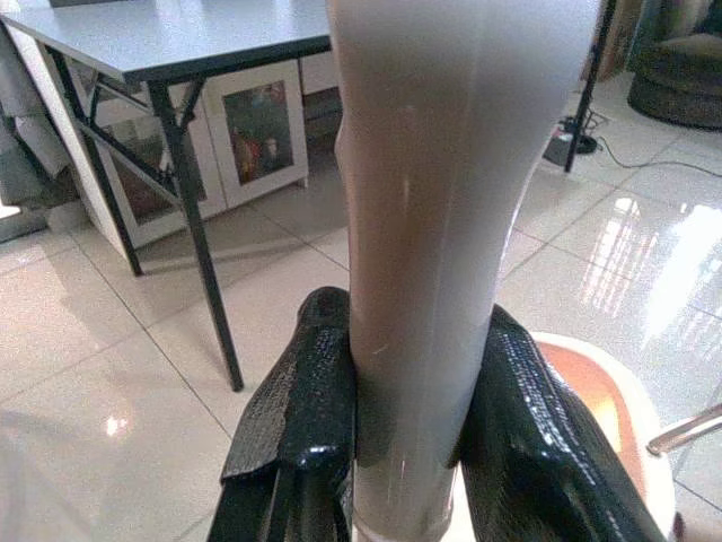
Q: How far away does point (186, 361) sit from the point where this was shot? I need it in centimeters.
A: 100.2 centimeters.
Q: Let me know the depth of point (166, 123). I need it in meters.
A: 0.651 meters.
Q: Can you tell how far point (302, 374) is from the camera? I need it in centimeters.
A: 6.3 centimeters.
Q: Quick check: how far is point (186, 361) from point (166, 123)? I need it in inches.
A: 21.6 inches.
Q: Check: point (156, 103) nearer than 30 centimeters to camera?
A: No.
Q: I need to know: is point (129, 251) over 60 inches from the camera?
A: No.
